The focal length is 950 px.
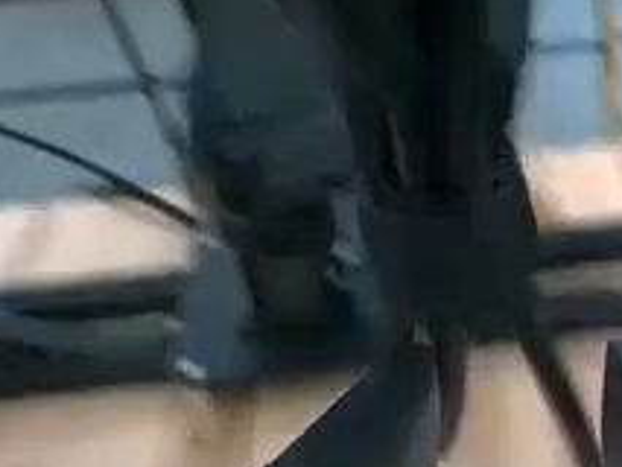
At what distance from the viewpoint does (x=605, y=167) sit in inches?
23.45

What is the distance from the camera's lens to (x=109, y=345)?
0.500 metres

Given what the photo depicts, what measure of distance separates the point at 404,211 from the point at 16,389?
1.457 ft

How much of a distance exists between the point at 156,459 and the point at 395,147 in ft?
1.290

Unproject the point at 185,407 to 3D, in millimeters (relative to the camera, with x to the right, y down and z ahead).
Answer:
(-61, 87, 487)

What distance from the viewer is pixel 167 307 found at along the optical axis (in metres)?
0.532

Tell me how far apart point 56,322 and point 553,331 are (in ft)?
0.879

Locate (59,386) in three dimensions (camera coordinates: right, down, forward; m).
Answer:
(-0.125, 0.078, 0.504)

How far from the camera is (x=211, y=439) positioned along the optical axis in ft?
1.531

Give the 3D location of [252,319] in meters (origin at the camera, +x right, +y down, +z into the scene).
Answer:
(-0.028, 0.044, 0.495)

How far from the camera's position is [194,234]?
23.60 inches

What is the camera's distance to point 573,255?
51.9 centimetres

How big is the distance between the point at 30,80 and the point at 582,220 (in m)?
2.437

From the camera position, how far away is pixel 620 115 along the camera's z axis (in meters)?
2.305

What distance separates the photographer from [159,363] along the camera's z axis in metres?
0.496

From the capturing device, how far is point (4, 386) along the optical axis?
504mm

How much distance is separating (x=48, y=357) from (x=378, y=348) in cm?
16.6
